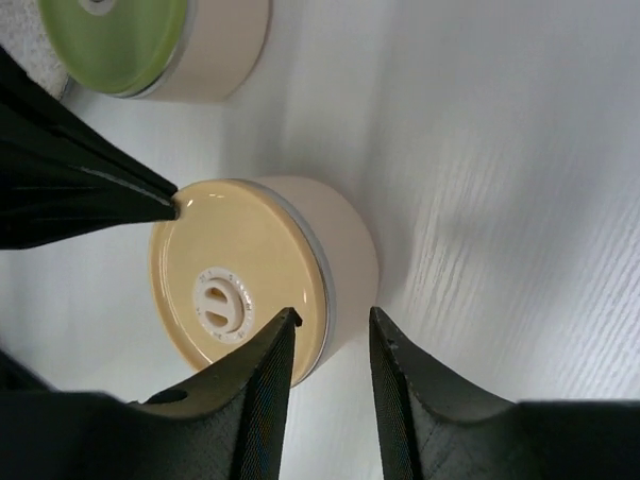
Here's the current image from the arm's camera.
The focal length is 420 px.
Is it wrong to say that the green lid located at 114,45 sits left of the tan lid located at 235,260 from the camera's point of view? no
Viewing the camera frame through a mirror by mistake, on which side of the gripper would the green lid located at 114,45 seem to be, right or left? right
